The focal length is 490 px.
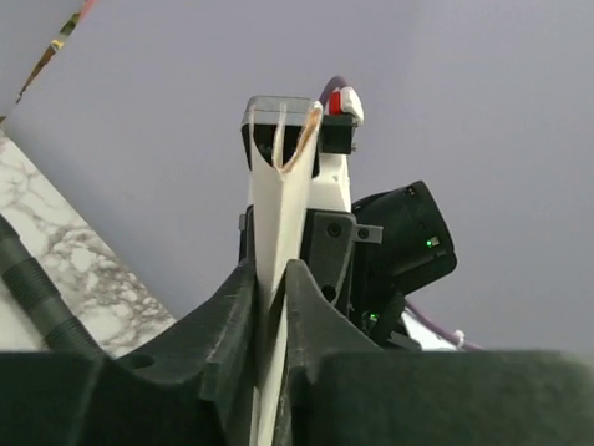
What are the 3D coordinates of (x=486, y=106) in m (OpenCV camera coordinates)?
(0.275, -0.169, 0.703)

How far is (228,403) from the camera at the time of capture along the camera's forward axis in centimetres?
7.1

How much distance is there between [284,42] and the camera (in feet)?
2.435

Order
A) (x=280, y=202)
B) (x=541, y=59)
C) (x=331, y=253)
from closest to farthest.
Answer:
(x=280, y=202) → (x=331, y=253) → (x=541, y=59)

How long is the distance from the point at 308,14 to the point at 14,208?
0.536m

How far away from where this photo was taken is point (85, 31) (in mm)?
808

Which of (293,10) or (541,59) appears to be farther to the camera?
(293,10)

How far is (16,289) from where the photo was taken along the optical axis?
2.053 feet

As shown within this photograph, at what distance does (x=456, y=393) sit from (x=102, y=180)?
90.8 centimetres

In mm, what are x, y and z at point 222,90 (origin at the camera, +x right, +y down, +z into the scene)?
(-121, -214, 781)

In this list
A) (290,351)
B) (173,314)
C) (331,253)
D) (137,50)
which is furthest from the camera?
(173,314)

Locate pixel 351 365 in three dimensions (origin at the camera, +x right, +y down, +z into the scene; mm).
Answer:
(4, 10, 34)

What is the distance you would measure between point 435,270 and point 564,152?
0.470 m

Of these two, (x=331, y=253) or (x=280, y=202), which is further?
(x=331, y=253)

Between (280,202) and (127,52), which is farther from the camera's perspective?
(127,52)

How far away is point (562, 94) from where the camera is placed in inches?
26.64

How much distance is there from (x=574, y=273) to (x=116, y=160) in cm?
76.6

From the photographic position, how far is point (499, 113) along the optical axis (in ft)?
2.299

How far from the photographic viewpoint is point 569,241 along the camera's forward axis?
2.372 feet

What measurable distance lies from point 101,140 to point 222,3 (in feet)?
1.037

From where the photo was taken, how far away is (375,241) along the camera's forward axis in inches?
10.67

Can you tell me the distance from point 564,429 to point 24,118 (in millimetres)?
1004

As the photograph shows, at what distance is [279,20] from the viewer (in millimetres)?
736
